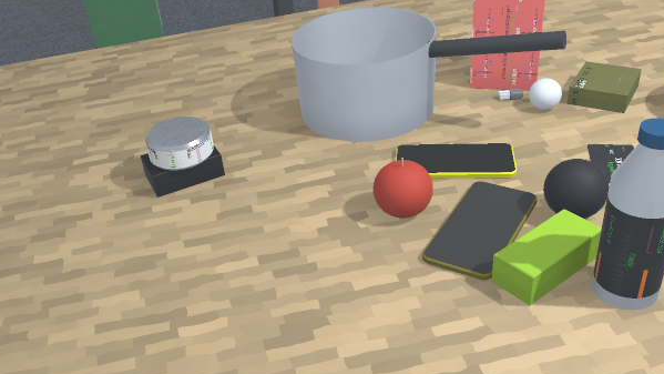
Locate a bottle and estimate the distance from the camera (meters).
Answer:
(640, 219), 0.638 meters

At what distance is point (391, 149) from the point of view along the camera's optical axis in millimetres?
967

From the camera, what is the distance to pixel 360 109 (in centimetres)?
95.9

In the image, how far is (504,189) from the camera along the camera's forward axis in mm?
858

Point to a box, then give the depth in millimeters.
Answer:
(506, 16), 1016 millimeters

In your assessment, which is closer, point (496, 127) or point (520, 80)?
point (496, 127)

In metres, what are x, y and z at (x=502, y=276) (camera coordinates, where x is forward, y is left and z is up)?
(0.722, -0.169, -0.089)

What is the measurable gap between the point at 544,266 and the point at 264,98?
56.6 centimetres

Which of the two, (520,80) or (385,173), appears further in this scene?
(520,80)

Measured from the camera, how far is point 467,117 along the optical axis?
3.351 ft

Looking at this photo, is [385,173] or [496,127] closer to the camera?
[385,173]

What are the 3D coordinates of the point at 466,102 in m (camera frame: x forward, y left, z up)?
(1.056, -0.193, 0.122)

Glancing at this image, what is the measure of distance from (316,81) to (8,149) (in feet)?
1.582

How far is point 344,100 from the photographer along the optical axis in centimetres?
95.6

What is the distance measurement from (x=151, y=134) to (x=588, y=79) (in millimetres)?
603

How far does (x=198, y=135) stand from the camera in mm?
899

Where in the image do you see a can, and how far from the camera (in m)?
[180,143], 0.887 m

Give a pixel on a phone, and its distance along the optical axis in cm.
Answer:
(479, 229), 80.0 cm

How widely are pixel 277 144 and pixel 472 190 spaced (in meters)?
0.286

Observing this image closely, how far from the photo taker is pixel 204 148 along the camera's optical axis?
903mm

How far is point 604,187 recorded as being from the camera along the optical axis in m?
0.780
